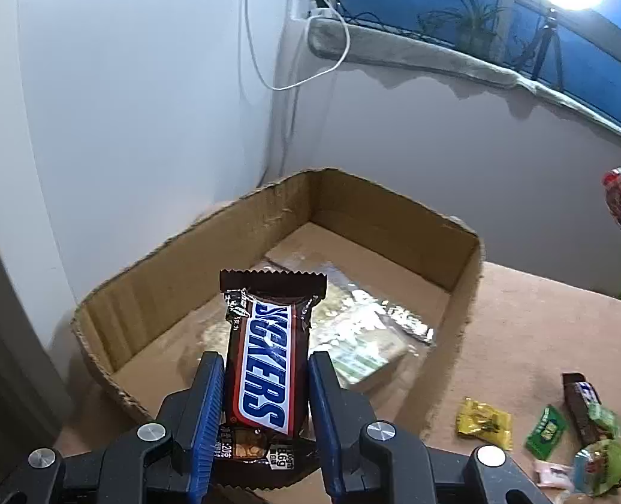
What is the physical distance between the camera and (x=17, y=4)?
82 mm

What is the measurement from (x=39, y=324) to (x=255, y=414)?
0.384 feet

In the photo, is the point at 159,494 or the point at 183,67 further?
the point at 183,67

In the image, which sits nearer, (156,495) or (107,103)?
(156,495)

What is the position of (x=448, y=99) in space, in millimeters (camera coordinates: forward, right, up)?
(657, 281, 302)

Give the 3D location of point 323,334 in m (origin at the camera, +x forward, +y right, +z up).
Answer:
(0.203, 0.008, -0.046)

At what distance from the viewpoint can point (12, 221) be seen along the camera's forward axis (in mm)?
113

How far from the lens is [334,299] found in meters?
0.229

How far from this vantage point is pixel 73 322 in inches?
5.93

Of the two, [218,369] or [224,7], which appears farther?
[224,7]

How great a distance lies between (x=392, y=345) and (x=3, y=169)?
0.710 feet

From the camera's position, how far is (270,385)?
0.356 ft

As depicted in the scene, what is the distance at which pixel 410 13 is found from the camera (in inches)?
42.90

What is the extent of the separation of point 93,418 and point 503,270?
39.8 cm

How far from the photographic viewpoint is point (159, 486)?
0.196 feet

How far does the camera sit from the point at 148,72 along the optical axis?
0.210 meters

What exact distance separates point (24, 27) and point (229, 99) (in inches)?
12.76

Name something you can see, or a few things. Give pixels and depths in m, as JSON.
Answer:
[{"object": "white cabinet", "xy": [129, 49], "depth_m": 0.178}]
